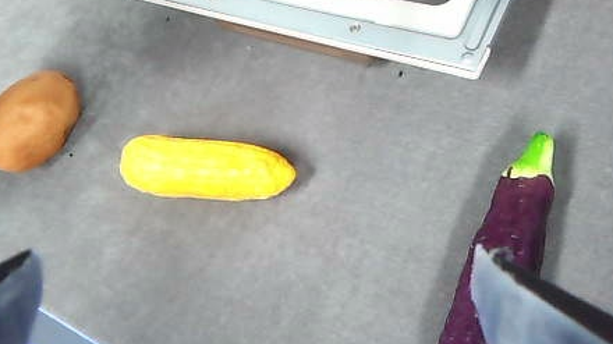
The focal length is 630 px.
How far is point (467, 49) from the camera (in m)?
0.368
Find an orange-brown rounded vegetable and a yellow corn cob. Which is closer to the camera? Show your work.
Orange-brown rounded vegetable: at (25, 123), depth ≈ 49.4 cm
Yellow corn cob: at (206, 167), depth ≈ 42.1 cm
Depths: 42.1 < 49.4
Answer: yellow corn cob
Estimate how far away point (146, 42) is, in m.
0.540
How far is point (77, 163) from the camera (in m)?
0.523
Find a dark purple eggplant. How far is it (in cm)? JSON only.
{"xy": [463, 330], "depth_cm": 32.8}
